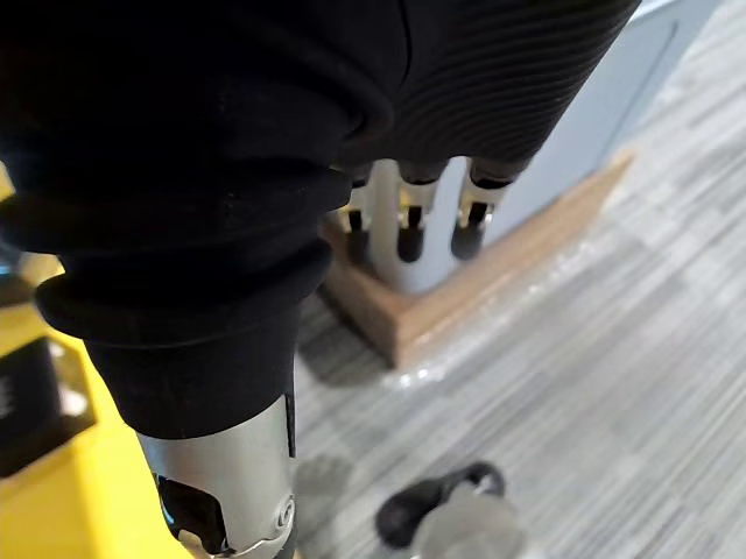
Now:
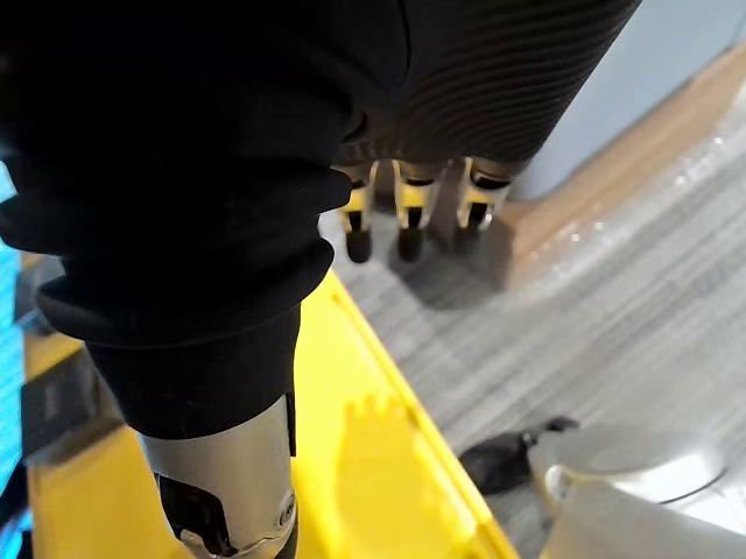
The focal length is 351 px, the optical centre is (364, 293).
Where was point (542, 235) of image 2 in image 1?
[429, 323]
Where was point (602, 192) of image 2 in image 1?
[484, 285]
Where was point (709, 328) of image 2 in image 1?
[573, 418]
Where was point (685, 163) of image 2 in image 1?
[559, 260]
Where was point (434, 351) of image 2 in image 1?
[322, 432]
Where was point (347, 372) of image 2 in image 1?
hidden
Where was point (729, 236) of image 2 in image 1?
[591, 331]
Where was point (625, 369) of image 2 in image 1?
[500, 457]
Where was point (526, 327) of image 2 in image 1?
[414, 409]
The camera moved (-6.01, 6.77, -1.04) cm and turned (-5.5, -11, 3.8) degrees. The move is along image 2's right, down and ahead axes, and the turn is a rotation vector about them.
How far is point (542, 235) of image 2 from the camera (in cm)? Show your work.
Same point in image 1: (429, 323)
Lens distortion: small
Without the rotation = (429, 323) rotated by (5.5, 11, -3.8) degrees = (503, 283)
Shift in y = 283 - 235 = 48 px
Pixels from centre = 283 - 293 = -10 px
Depth = (focal length · move down - pixels from centre · move ahead) / shift = (351 · 6.77 - (-10) · (-1.04)) / 48 = (2376.27 - 10.4) / 48 = 2365.87 / 48 = 49.3 cm
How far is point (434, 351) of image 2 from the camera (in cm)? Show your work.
Same point in image 1: (322, 432)
Lens distortion: small
Without the rotation = (322, 432) rotated by (5.5, 11, -3.8) degrees = (398, 394)
Shift in y = 394 - 351 = 43 px
Pixels from centre = 394 - 293 = 101 px
Depth = (focal length · move down - pixels from centre · move ahead) / shift = (351 · 6.77 - 101 · (-1.04)) / 43 = (2376.27 - (-105.04)) / 43 = 2481.31 / 43 = 57.7 cm
